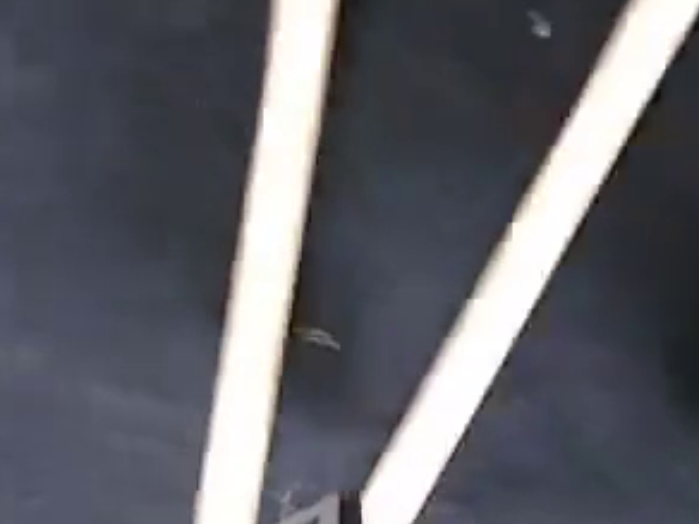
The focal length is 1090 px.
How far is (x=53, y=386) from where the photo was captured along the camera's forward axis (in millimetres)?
133

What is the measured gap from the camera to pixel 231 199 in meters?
0.124

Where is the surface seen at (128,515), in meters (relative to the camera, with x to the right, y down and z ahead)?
(-0.029, 0.033, 0.140)

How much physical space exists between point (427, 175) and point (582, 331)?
1.04 inches

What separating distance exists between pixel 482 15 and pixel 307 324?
0.132ft

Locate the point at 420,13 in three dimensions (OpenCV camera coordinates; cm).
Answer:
(0.7, -2.6, 11.6)

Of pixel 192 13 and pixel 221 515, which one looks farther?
pixel 221 515

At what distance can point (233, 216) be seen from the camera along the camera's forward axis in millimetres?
125

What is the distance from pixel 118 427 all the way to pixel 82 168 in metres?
0.033

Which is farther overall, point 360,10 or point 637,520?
point 637,520

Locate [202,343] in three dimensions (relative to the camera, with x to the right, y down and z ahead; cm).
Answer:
(-1.8, 1.0, 13.0)

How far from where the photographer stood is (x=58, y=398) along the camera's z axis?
13.4cm

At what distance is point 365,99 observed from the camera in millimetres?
119

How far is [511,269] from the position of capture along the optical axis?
12.3cm

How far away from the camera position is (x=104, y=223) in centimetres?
12.6

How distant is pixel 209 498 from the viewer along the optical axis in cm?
13.7

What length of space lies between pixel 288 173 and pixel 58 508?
0.055 metres

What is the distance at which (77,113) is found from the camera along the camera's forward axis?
12.2cm

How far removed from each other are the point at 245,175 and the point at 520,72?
0.105 feet
